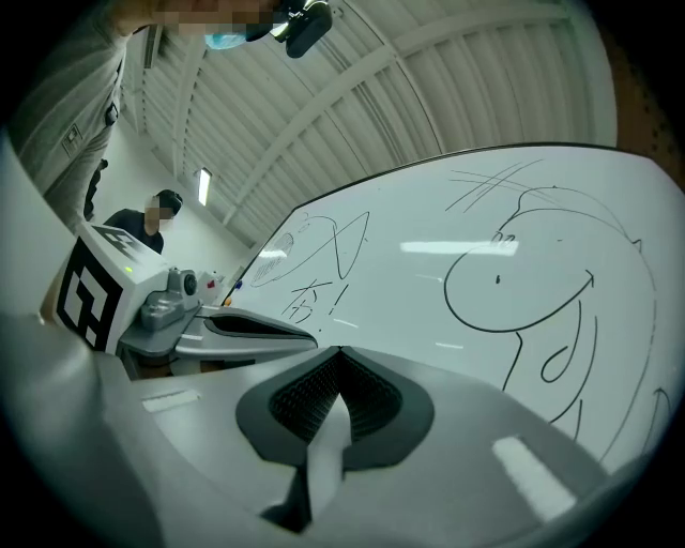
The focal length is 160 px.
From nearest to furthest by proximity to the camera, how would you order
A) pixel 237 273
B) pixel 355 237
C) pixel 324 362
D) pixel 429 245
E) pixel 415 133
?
pixel 324 362
pixel 429 245
pixel 355 237
pixel 415 133
pixel 237 273

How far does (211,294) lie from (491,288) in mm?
3960

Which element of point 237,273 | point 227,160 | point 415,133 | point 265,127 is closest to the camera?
point 415,133

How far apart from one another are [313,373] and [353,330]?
0.094 m

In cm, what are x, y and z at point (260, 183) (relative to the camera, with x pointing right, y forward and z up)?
(-122.9, 209.2, 131.3)

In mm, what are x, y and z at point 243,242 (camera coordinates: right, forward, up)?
(-2373, 3477, 690)

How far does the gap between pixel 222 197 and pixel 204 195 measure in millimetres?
464

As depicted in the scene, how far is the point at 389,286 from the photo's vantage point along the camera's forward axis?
17.5 centimetres

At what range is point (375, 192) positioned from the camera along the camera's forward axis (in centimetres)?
33.8

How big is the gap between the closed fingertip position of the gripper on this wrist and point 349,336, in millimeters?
60

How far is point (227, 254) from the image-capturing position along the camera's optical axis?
3219 mm

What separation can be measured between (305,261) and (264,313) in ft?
0.404

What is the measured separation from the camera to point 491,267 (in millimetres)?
122

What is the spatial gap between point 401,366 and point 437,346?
0.191 ft

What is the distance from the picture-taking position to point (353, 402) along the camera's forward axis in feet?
0.289

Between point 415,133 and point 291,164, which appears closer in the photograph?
point 415,133

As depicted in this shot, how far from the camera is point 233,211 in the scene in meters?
2.810

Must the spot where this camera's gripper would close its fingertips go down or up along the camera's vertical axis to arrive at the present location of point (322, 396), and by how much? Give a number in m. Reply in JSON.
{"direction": "down", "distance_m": 0.024}

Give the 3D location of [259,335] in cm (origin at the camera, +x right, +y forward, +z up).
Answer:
(-6.0, 10.4, -4.6)

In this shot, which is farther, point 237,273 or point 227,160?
point 237,273

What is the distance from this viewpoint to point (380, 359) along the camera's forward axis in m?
0.087

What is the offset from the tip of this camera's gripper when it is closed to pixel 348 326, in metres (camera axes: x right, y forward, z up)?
(0.013, 0.064, -0.008)

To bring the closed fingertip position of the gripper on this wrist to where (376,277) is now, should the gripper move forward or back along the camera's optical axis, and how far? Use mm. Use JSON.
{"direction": "forward", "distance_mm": 85}

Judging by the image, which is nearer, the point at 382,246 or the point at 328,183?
the point at 382,246

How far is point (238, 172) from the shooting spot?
1997mm

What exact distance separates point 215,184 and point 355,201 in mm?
3506

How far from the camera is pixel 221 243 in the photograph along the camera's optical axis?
3114 mm
